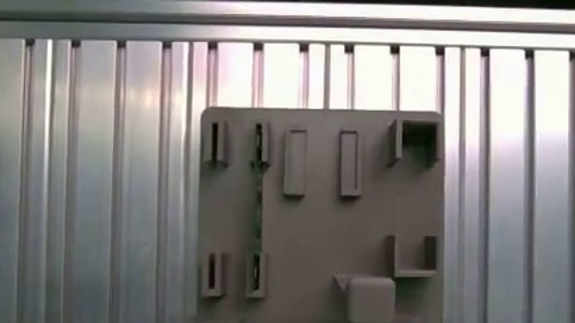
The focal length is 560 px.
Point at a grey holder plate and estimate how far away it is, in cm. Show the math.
Location: (323, 200)
Endpoints: (201, 235), (441, 238)
Apparent size = √((441 − 201)² + (238 − 235)²) = 240 px
Physical size ≈ 19.8 cm
Distance = focal length × physical size / apparent size = 560 × 19.8 / 240 = 46.2 cm
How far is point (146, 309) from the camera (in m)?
0.47
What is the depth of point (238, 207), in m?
0.47
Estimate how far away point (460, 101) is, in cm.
48.4
